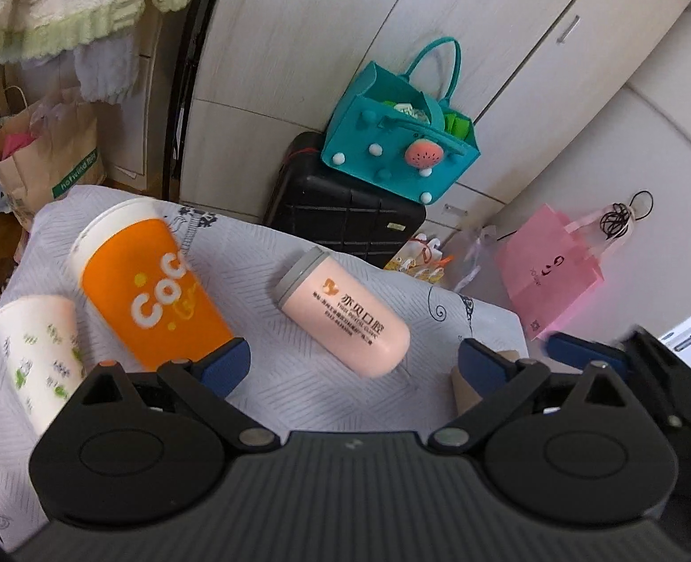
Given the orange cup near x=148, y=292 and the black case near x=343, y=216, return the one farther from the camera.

The black case.

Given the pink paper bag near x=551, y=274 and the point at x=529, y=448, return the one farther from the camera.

The pink paper bag near x=551, y=274.

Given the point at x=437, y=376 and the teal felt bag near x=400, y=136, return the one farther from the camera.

The teal felt bag near x=400, y=136.

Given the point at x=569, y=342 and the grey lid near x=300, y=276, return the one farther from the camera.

The grey lid near x=300, y=276.

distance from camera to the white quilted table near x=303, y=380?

Around 10.4 in.

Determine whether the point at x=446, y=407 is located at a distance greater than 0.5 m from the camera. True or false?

False.

